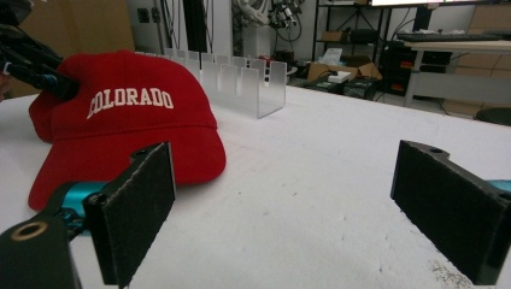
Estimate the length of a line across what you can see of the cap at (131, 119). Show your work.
Actual span ≈ 19.7 cm
Edges: (37, 135), (209, 106)
Apparent span = √((209 - 37)² + (135 - 106)²) = 174 px
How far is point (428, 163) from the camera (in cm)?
8.0
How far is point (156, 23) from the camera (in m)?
2.082
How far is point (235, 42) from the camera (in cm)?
311.0
